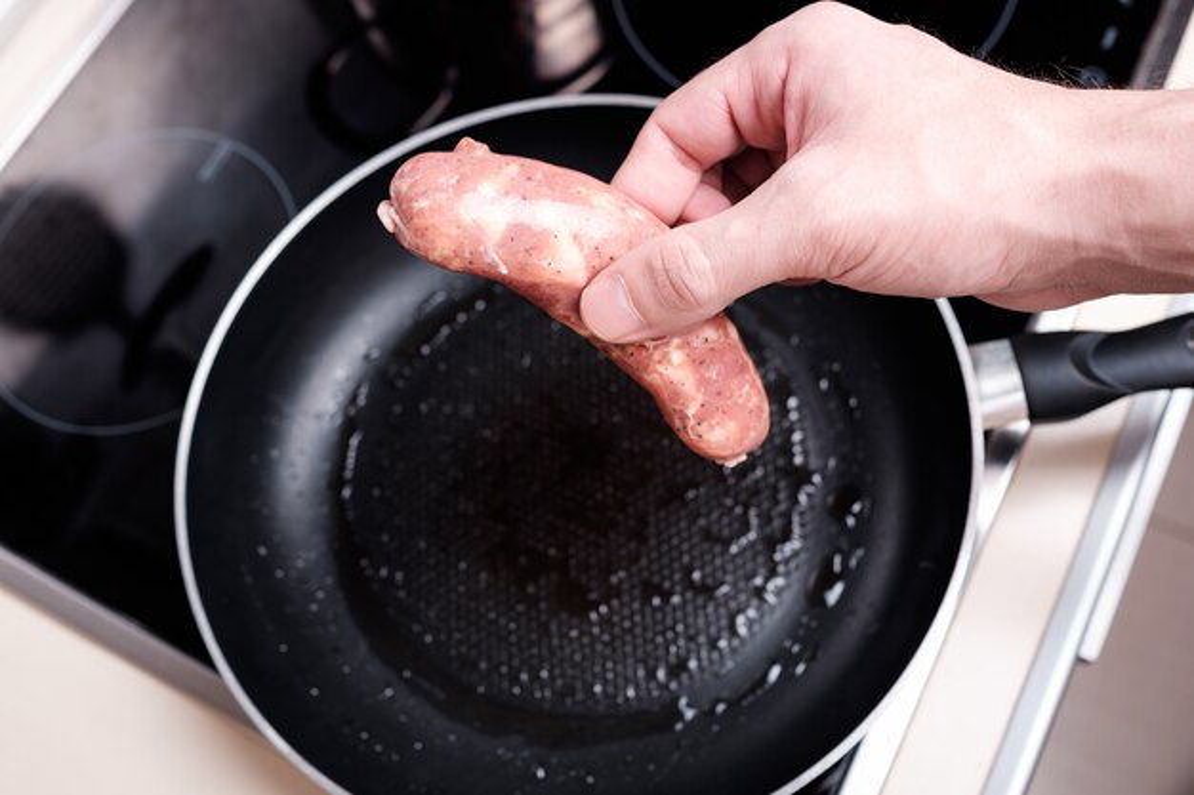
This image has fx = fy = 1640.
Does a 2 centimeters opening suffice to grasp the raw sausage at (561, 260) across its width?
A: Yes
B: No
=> B
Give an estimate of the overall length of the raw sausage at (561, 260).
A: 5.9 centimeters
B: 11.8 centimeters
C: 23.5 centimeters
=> B
